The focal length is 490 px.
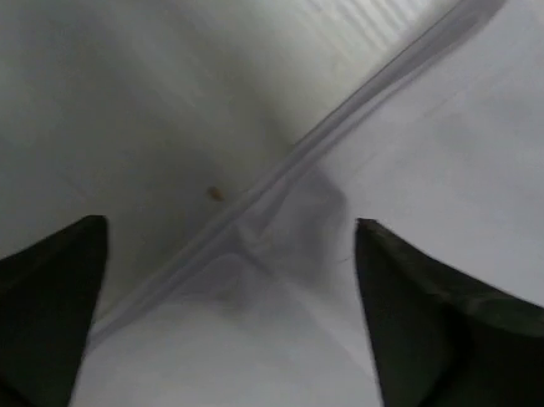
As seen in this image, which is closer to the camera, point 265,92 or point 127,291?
point 265,92

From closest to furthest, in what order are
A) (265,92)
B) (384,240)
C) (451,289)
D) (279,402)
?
(451,289)
(384,240)
(265,92)
(279,402)

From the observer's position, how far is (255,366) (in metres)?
0.206

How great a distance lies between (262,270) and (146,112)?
72 mm

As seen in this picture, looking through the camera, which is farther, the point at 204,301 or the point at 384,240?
the point at 204,301

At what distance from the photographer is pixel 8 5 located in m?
0.128

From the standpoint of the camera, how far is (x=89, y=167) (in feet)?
0.507

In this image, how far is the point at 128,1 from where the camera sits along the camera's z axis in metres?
0.132

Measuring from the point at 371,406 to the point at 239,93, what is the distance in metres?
0.157

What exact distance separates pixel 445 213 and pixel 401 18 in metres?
0.073

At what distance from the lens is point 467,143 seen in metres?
0.167

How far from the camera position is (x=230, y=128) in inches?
6.07

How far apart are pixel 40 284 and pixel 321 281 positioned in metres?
0.110

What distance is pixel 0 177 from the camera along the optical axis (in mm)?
152

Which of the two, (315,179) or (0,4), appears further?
(315,179)

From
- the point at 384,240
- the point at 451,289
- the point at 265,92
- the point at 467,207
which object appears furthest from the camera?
the point at 467,207

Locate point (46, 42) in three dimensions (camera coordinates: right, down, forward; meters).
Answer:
(-0.065, -0.046, 0.134)

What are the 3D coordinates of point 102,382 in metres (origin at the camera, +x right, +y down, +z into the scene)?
(-0.070, 0.074, 0.201)

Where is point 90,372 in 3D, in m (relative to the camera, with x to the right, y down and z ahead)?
(-0.074, 0.068, 0.197)

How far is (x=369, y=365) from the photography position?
213 millimetres

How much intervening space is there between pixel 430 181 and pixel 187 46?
9.4cm

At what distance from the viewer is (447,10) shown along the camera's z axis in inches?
5.68
